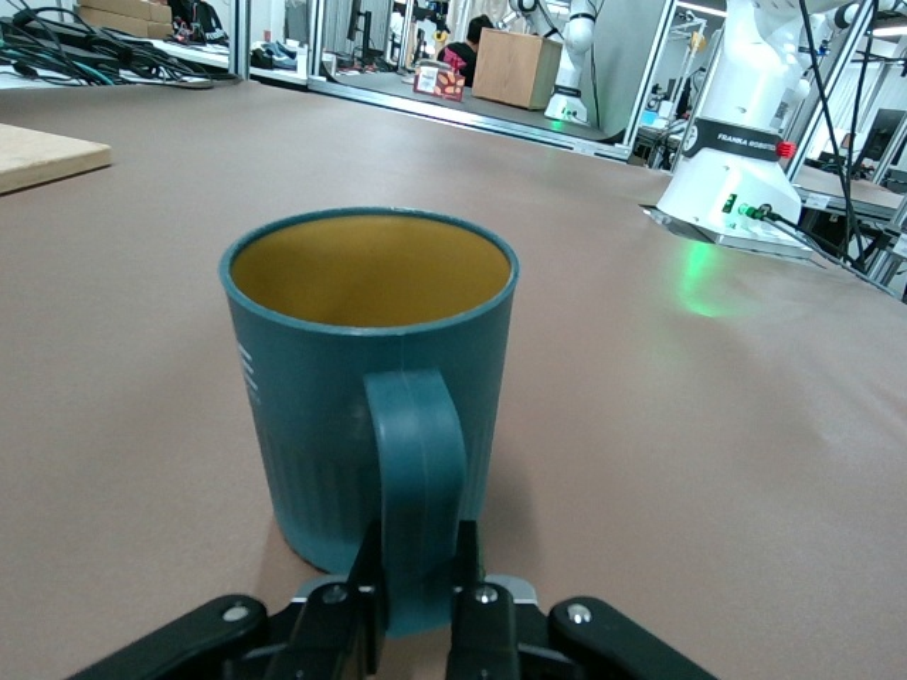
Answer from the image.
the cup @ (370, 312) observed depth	18.5 cm
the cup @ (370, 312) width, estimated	6.5 cm
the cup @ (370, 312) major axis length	11.2 cm
